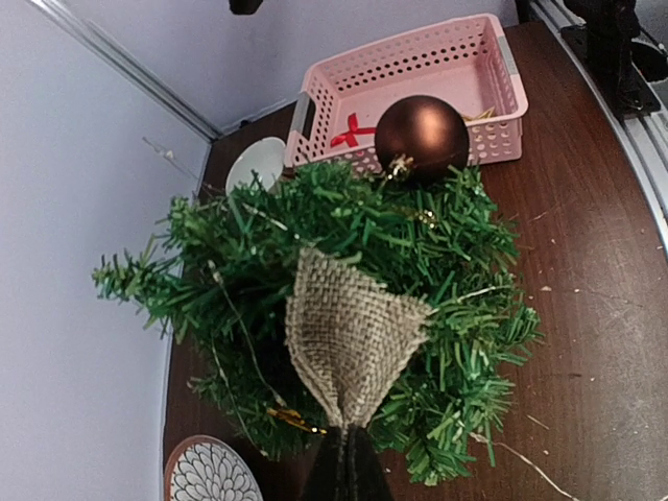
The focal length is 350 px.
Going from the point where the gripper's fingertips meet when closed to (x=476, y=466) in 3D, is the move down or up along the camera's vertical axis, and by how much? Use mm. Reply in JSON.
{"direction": "down", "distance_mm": 139}

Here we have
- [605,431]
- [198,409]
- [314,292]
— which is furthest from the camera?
[198,409]

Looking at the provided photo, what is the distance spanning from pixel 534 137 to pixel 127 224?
0.65 meters

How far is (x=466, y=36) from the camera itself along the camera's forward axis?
0.40 meters

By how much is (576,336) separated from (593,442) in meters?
0.10

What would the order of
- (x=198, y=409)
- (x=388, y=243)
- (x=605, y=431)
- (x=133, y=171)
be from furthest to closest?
(x=133, y=171)
(x=198, y=409)
(x=605, y=431)
(x=388, y=243)

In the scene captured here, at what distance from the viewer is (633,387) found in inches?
9.02

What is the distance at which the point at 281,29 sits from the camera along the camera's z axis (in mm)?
533

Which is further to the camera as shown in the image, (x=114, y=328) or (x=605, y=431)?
(x=114, y=328)

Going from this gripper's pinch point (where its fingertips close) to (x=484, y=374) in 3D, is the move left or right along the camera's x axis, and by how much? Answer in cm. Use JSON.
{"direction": "right", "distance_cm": 5.5}

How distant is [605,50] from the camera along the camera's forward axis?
0.965 ft

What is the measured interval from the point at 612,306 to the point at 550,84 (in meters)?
0.30

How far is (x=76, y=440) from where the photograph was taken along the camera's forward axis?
1.222ft

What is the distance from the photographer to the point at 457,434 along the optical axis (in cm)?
12.7

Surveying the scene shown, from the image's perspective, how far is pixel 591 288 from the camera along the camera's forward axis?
0.28 m

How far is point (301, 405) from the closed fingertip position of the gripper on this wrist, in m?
0.07

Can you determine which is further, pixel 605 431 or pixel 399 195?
pixel 605 431

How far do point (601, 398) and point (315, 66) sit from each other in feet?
1.86

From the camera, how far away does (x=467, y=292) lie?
0.15 meters

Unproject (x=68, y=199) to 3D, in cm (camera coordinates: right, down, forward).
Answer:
(-44.4, -9.9, 44.2)

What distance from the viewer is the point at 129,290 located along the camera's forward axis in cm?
11.1

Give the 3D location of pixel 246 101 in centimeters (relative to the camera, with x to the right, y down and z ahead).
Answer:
(-21.0, -34.6, 69.1)

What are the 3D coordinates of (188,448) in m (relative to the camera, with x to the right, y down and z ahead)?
(-0.215, 0.259, 0.408)

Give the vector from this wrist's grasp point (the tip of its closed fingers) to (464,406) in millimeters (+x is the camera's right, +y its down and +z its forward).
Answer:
(47, 5, 33)

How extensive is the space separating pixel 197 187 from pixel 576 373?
0.73 metres
